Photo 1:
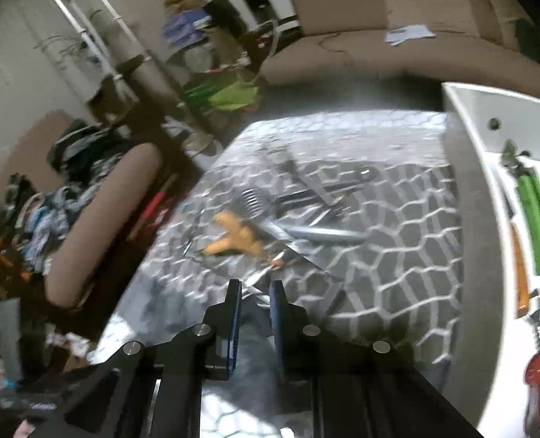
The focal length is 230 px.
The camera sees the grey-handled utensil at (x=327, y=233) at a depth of nine inches.
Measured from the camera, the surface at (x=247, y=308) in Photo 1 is nine inches away.
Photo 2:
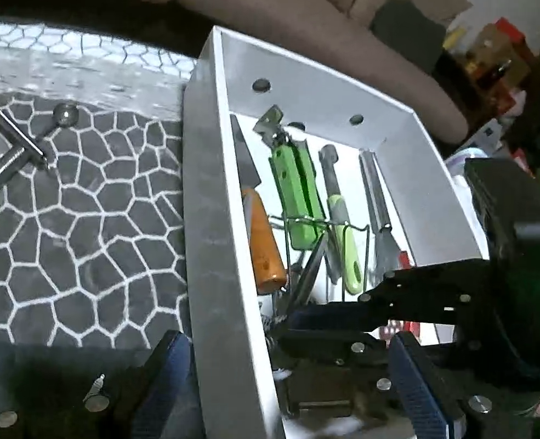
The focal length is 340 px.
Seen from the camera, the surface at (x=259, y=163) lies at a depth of fifteen inches.
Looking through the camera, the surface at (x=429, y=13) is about forty-eight inches away.
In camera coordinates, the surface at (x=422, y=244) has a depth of sixteen inches.
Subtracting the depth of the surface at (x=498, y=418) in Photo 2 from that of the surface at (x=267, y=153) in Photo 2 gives thirteen inches.
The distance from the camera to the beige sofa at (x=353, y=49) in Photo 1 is twenty-six inches.
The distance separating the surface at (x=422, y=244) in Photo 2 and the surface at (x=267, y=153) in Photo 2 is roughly nine inches.
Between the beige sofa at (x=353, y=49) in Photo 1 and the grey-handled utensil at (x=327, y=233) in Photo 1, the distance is thirty-three inches.
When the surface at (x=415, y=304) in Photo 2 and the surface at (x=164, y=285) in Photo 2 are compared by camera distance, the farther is the surface at (x=164, y=285) in Photo 2.
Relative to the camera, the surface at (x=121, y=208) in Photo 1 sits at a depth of twenty-six inches.
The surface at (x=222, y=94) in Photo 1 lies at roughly forty-five inches from the camera.
